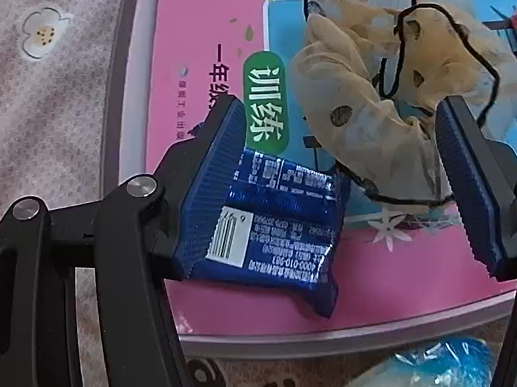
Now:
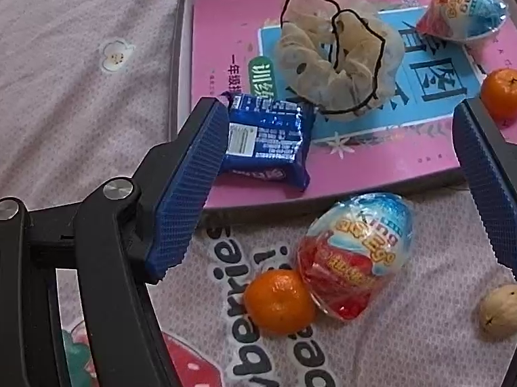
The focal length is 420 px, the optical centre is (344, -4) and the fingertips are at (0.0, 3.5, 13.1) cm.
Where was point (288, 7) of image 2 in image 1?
out of view
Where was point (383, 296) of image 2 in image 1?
out of view
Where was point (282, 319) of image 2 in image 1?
out of view
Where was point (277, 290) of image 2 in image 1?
out of view
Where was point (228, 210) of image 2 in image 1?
[209, 347]
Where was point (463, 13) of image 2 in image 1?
out of view
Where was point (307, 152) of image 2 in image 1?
[336, 249]
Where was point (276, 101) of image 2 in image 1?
[289, 166]
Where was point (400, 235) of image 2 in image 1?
out of view
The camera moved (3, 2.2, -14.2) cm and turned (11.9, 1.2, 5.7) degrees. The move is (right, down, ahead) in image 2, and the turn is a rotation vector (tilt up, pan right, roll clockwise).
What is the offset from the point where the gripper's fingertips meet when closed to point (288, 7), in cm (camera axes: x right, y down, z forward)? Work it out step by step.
In image 1: out of view, so can't triangulate
Depth ≈ 31.4 cm
Right of the camera = (x - centre x) * depth / focal length = (288 - 344) * 31.4 / 420 = -4.2 cm
Down from the camera = (y - centre y) * depth / focal length = (7 - (-4)) * 31.4 / 420 = 0.8 cm
Offset = (right, down, depth) - fingertips = (-4.2, 0.8, 31.4) - (0.0, 3.5, 13.1) = (-4.2, -2.7, 18.3) cm
Between the fingers? no
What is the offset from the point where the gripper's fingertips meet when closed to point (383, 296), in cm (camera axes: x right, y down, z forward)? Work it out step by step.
In image 1: out of view, so can't triangulate
Depth ≈ 19.6 cm
Right of the camera ≈ 2.2 cm
Down from the camera ≈ 17.4 cm
Offset = (right, down, depth) - fingertips = (2.2, 17.4, 19.6) - (0.0, 3.5, 13.1) = (2.2, 13.9, 6.5) cm
Between the fingers? no
